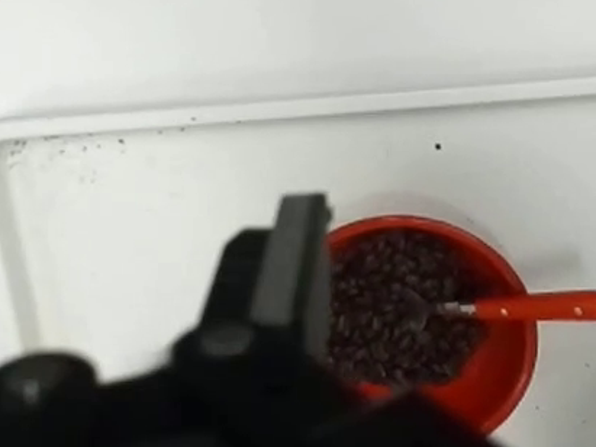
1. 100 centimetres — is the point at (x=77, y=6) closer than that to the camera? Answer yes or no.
Yes
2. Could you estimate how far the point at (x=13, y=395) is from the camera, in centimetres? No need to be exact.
I'd say 11 centimetres.
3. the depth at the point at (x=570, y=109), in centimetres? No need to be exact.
The point at (x=570, y=109) sits about 63 centimetres away.
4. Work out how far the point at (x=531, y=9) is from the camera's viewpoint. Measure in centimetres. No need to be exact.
I'd estimate 61 centimetres.
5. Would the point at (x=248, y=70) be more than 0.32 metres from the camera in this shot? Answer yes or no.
Yes
